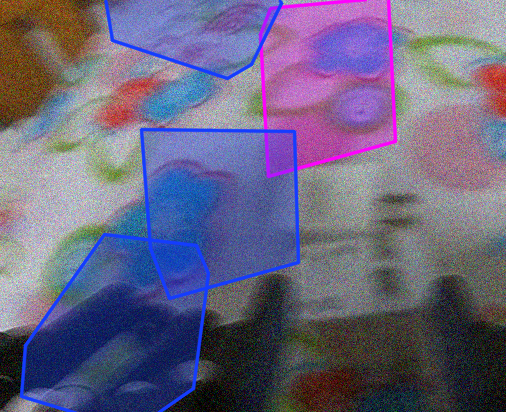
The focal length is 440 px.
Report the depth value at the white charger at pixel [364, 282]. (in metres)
0.127 m

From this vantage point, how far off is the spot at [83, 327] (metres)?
0.141 m

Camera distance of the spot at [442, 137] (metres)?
0.217 m

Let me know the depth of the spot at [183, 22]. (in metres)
0.407 m

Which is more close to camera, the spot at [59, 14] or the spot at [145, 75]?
the spot at [145, 75]

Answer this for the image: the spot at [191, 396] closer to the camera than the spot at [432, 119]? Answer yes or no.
yes

